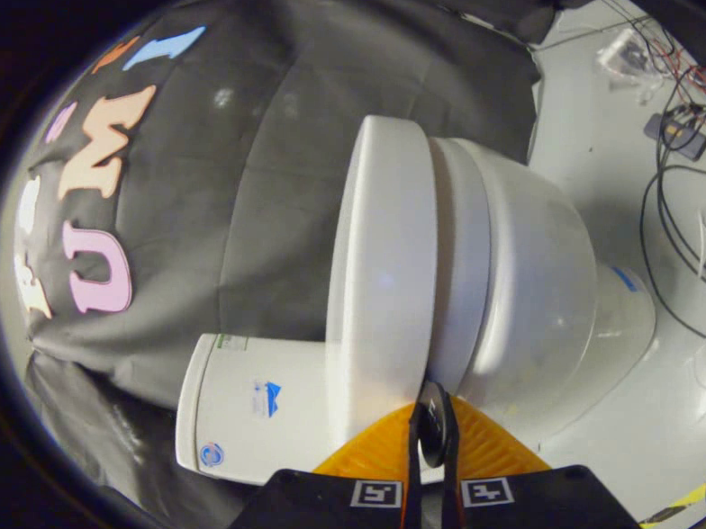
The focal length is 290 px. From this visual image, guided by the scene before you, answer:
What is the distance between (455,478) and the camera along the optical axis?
0.062 m

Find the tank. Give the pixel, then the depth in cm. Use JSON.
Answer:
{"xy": [249, 409], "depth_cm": 38.1}

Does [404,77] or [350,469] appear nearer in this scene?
[350,469]

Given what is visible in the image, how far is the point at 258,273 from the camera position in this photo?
0.709 metres

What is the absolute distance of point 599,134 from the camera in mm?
373

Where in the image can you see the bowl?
(542,292)

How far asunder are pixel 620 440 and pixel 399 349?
0.437 meters

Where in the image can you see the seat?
[461, 256]

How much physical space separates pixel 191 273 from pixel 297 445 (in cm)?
55.6

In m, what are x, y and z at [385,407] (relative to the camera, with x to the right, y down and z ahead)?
(0.012, 0.079, 0.127)

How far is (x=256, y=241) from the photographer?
0.691 metres

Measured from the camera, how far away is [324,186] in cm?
67.0

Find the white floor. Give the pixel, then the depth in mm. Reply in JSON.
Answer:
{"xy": [619, 176], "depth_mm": 335}

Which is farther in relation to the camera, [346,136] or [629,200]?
[346,136]

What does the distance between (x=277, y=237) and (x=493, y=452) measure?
26.53 inches

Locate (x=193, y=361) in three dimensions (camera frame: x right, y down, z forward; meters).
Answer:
(-0.301, 0.181, 0.449)

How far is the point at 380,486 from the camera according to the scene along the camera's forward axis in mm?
62

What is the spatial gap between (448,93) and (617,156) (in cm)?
44.0

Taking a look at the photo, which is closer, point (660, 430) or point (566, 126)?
point (660, 430)

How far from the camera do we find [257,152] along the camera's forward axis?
0.640 meters

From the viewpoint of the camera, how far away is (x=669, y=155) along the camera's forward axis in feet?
0.702
